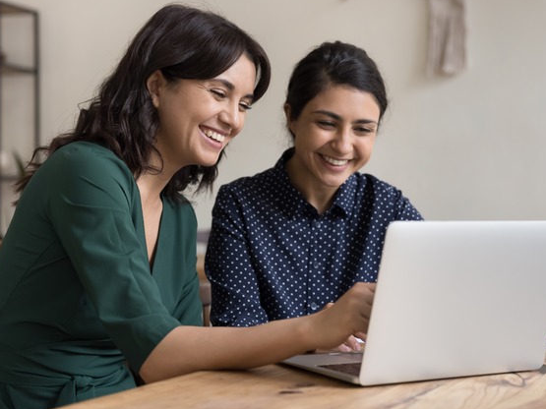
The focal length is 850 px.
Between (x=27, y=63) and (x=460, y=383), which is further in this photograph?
(x=27, y=63)

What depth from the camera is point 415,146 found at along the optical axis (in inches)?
156

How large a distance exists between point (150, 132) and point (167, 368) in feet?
1.65

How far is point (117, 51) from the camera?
4620 millimetres

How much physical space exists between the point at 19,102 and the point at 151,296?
401 cm

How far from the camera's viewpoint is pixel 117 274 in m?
1.09

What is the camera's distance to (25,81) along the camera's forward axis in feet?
15.8

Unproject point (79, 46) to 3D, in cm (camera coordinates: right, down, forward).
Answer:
(-105, -86, 468)

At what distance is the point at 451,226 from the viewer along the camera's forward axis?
3.22ft

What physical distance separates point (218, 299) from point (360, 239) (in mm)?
351

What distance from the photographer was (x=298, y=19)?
4.18 m

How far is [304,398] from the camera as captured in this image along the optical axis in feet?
3.11

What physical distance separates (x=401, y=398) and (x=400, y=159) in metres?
3.10

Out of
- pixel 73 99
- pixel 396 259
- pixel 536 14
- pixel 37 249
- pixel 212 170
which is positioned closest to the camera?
pixel 396 259

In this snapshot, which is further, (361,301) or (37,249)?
(37,249)

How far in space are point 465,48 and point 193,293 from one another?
261 cm

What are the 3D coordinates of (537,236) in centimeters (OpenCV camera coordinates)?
(33, 4, 106)

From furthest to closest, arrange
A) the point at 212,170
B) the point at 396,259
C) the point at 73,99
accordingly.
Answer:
the point at 73,99
the point at 212,170
the point at 396,259

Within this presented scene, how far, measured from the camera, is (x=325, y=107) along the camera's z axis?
1819mm

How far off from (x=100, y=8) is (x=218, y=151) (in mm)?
3359

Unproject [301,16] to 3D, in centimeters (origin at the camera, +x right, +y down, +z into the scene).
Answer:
(14, -92, 417)

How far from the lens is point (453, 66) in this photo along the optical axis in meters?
3.83

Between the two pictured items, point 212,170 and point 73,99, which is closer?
point 212,170
